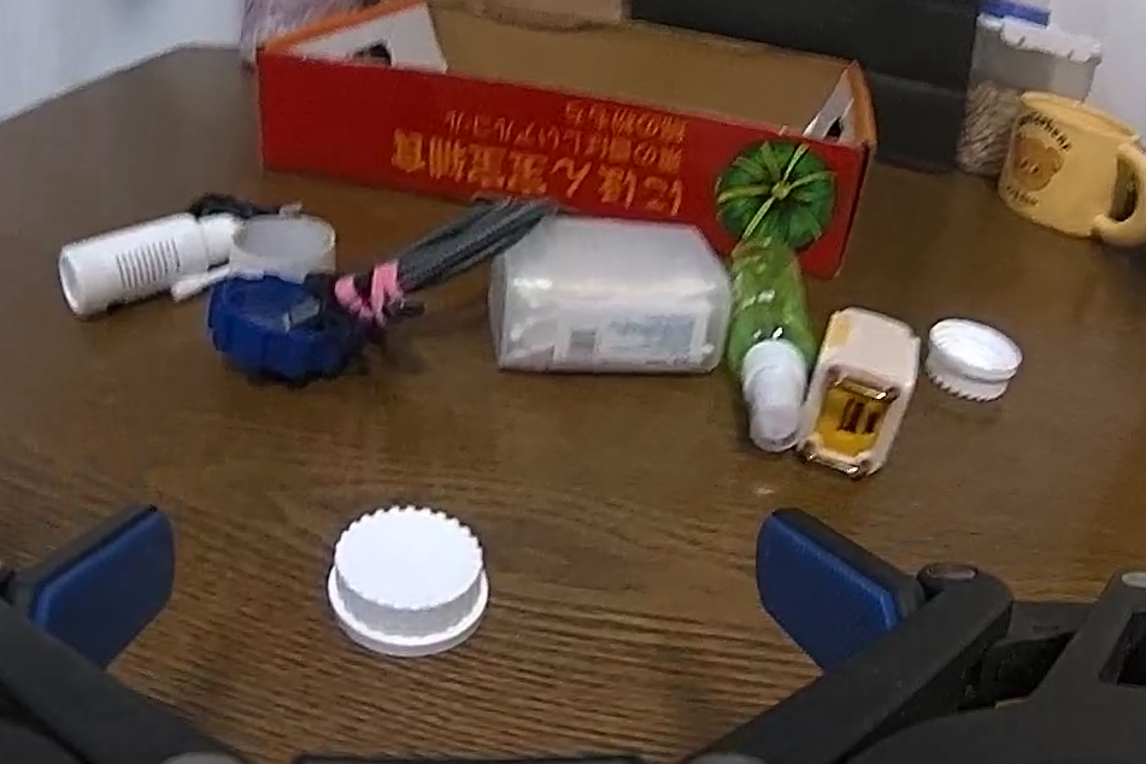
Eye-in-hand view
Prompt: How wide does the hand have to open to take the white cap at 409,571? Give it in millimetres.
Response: around 40 millimetres

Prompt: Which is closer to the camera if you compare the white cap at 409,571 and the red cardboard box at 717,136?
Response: the white cap

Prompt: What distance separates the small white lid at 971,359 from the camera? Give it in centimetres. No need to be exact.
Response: around 33 centimetres

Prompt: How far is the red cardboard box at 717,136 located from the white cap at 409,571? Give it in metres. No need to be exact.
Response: around 0.28 metres

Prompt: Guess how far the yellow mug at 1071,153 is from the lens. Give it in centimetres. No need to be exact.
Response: around 50 centimetres

